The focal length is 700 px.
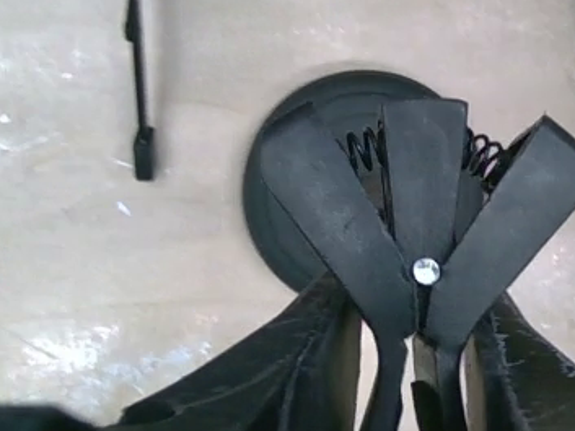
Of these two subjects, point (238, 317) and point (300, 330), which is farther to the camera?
point (238, 317)

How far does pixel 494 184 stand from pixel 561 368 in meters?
0.037

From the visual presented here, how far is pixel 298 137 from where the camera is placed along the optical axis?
0.113m

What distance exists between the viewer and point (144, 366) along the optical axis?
0.343m

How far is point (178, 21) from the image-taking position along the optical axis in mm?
316

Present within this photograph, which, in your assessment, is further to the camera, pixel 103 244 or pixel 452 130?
pixel 103 244

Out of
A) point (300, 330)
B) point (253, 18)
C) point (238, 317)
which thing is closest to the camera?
point (300, 330)

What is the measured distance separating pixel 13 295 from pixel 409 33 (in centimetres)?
20.7

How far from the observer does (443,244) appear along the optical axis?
113 millimetres

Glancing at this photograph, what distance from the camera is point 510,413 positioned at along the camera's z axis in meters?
0.072

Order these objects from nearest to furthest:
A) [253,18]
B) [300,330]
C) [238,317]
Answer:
1. [300,330]
2. [253,18]
3. [238,317]

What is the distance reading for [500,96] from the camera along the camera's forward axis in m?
0.328

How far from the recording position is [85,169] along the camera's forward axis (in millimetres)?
326

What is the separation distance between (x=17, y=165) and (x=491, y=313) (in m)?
0.261

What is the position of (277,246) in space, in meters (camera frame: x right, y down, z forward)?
(-0.003, 0.014, 0.329)

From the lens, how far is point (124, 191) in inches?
12.92

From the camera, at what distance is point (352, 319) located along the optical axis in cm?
12.0

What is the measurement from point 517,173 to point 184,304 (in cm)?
25.0

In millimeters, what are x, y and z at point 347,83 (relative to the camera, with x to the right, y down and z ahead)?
(27, -60, 318)

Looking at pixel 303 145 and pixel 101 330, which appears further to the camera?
pixel 101 330

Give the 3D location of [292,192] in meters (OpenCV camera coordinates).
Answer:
(0.001, -0.004, 0.115)

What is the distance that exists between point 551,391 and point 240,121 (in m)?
0.259

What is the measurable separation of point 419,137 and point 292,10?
0.218m
